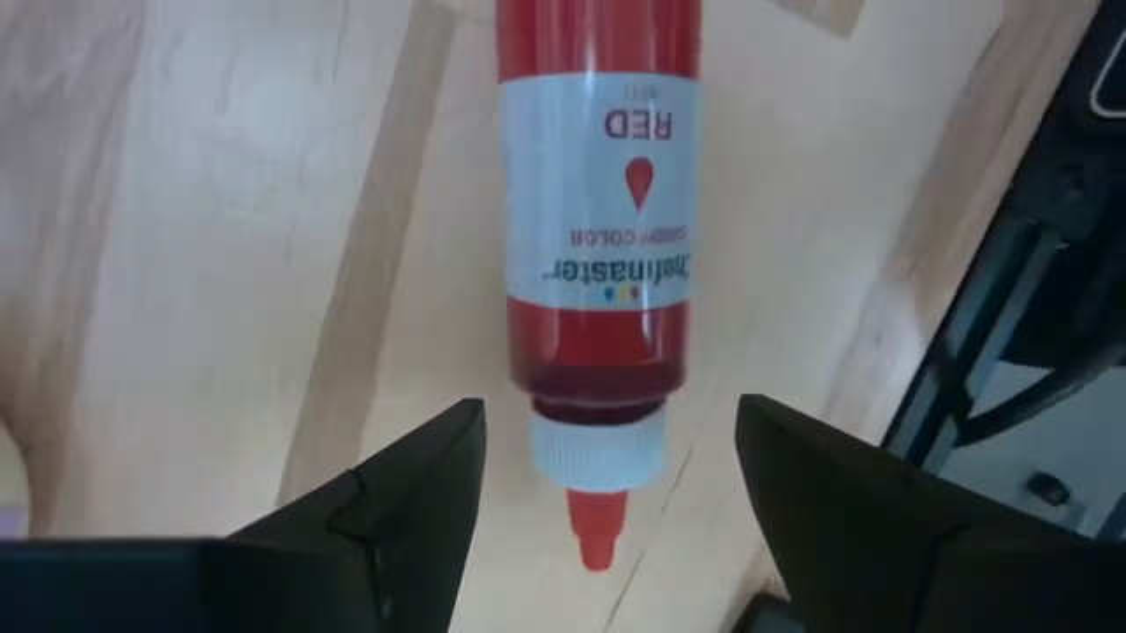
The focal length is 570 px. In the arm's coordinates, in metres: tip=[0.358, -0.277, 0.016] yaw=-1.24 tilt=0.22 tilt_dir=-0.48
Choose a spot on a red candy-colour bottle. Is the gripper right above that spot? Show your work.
Red candy-colour bottle: pixel (600, 55)
Going straight down, the gripper lands at: (619, 422)
Offset right in the picture ≈ -0.007 m
Offset up in the picture ≈ 0.063 m
Picture right, in the arm's axes = (cos(yaw), sin(yaw)) = (cos(-1.24), sin(-1.24)) = (0.325, -0.946)
Picture up, in the arm's axes = (-sin(yaw), cos(yaw)) = (0.946, 0.325)
Move = offset right × picture right + offset up × picture up = -0.007 × (0.325, -0.946) + 0.063 × (0.946, 0.325) = (0.057, 0.027) m
New position = tip + move = (0.358, -0.277) + (0.057, 0.027) = (0.415, -0.250) m
Distance to move = √(0.057² + 0.027²) = 0.063 m
Lined up (within 0.02 m)? 0.063 ≥ 0.02, so no
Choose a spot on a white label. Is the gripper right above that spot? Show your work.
White label: pixel (600, 125)
Going straight down, the gripper lands at: (619, 422)
Offset right in the picture ≈ -0.006 m
Offset up in the picture ≈ 0.053 m
Picture right, in the arm's axes = (cos(yaw), sin(yaw)) = (cos(-1.24), sin(-1.24)) = (0.325, -0.946)
Picture up, in the arm's axes = (-sin(yaw), cos(yaw)) = (0.946, 0.325)
Move = offset right × picture right + offset up × picture up = -0.006 × (0.325, -0.946) + 0.053 × (0.946, 0.325) = (0.048, 0.023) m
New position = tip + move = (0.358, -0.277) + (0.048, 0.023) = (0.406, -0.254) m
Distance to move = √(0.048² + 0.023²) = 0.053 m
Lined up (within 0.02 m)? 0.053 ≥ 0.02, so no
